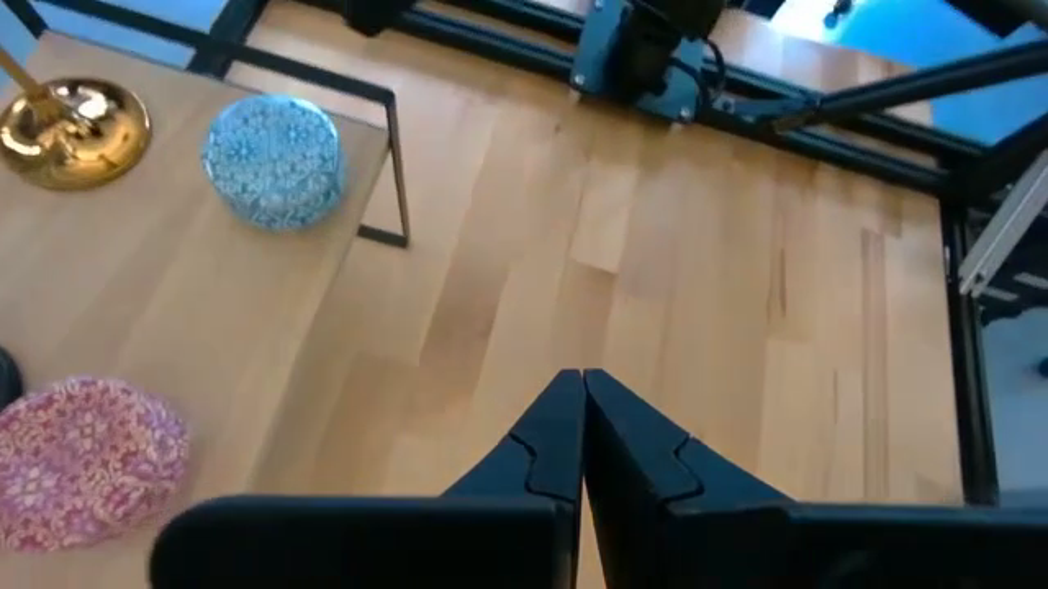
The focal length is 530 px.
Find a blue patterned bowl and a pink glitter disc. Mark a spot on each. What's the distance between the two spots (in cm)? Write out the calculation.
Blue patterned bowl: pixel (274, 157), depth ≈ 24.2 cm
Pink glitter disc: pixel (92, 436), depth ≈ 19.2 cm
Offset across the image ≈ 12.3 cm
Depth offset = 24.2 - 19.2 = 5.0 cm
Total distance = √(offset across the image² + depth offset²) = √(12.3² + 5.0²) = 13.3 cm
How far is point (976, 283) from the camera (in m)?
0.512
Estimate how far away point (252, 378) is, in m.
0.244
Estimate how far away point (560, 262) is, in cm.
45.5
